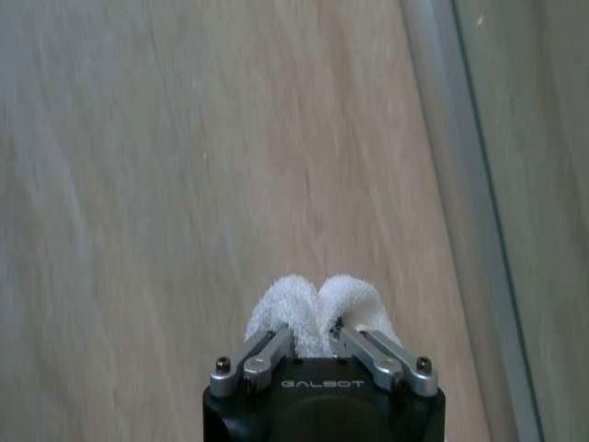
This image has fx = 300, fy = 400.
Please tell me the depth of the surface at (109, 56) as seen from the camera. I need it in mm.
246 millimeters
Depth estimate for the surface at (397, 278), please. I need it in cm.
27.9 centimeters
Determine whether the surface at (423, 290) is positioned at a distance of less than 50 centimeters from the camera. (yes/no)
yes
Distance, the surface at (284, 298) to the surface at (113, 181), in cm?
17.4 centimeters
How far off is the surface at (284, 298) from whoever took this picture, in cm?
17.7 centimeters
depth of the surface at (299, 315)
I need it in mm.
170 millimeters
